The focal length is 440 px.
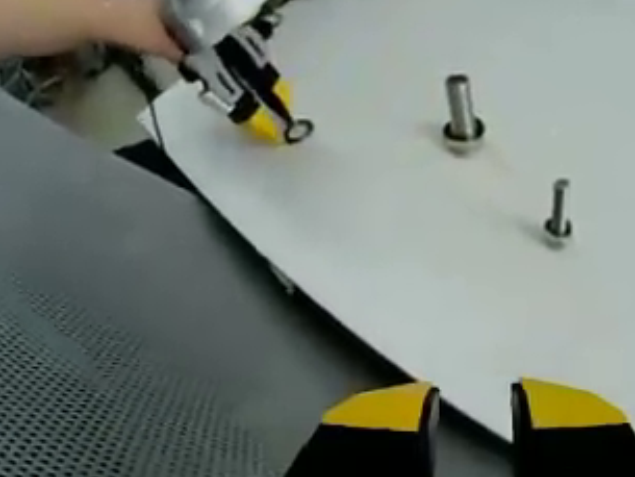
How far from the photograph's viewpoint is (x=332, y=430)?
91mm

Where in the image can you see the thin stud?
[559,211]

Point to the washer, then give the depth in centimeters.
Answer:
[298, 130], 44.3 centimeters

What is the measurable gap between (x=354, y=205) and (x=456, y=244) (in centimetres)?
9.6

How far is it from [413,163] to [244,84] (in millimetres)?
188

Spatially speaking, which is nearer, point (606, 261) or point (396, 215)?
point (606, 261)

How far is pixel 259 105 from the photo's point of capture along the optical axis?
41.4 cm

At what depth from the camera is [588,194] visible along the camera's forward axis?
11.07 inches

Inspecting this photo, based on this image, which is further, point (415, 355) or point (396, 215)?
point (396, 215)

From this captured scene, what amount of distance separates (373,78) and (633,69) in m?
0.283

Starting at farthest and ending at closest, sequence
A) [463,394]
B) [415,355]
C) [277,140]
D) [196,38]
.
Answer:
[277,140]
[196,38]
[415,355]
[463,394]

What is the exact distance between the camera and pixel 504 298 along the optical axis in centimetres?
26.6

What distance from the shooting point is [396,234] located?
329mm

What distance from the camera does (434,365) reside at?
0.854 ft

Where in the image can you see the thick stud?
(463, 111)

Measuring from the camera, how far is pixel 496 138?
13.65 inches

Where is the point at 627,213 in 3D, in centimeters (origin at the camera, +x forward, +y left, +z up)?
(25.9, -22.0, 1.4)

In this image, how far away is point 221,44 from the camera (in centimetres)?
39.3

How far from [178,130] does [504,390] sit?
0.490 m

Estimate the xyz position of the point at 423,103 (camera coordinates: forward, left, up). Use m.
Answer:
(0.407, -0.101, 0.132)
